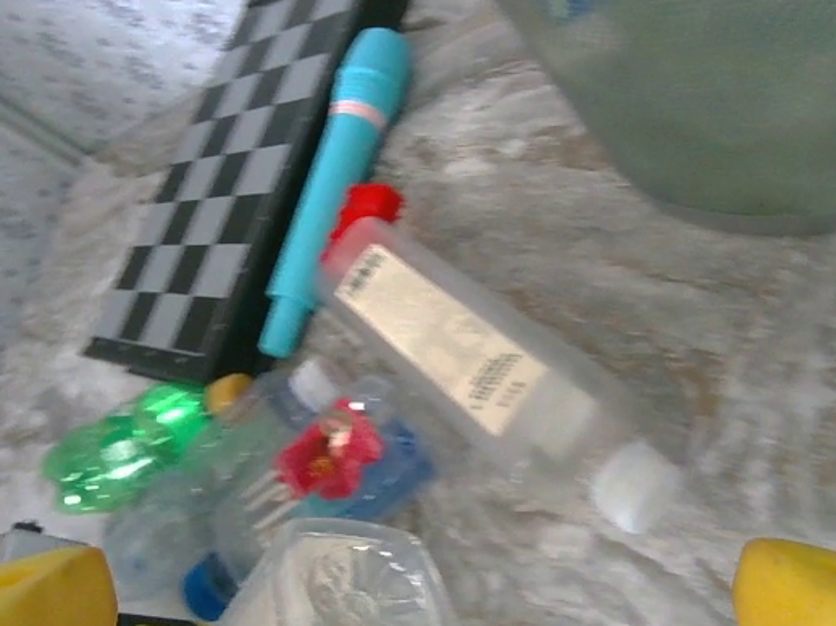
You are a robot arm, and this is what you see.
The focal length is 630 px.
| the labelled bottle at x=465, y=360 left-right offset relative to the gripper | Right: 19mm. |
| the labelled bottle at x=465, y=360 forward separation from the fingertips along the approach axis | 162mm. |
